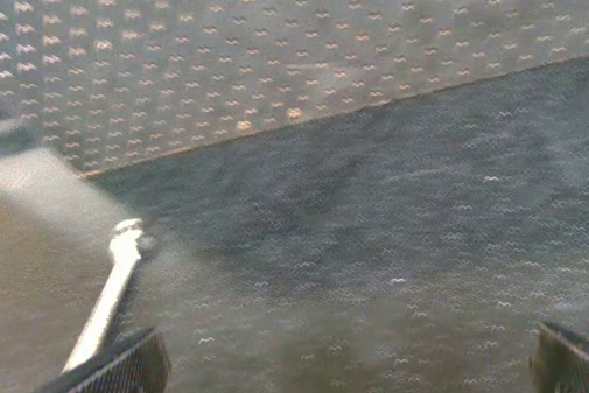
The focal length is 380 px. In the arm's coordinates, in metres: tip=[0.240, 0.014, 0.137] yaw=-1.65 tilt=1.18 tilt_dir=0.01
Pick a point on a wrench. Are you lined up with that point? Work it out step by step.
Wrench: pixel (128, 231)
Where the gripper would land if lowered vertically: below the picture
Gap right in the picture ~ -0.229 m
Gap up in the picture ~ 0.155 m
Picture right, in the arm's axes = (cos(yaw), sin(yaw)) = (cos(-1.65), sin(-1.65)) = (-0.079, -0.997)
Picture up, in the arm's axes = (-sin(yaw), cos(yaw)) = (0.997, -0.079)
Move = gap right * picture right + gap up * picture up = -0.229 * (-0.079, -0.997) + 0.155 * (0.997, -0.079) = (0.173, 0.216) m
Target = tip + move = (0.240, 0.014) + (0.173, 0.216) = (0.413, 0.230) m
Length of the move = sqrt(0.173**2 + 0.216**2) = 0.277 m
Lined up (within 0.02 m)? 0.277 >= 0.02, so no
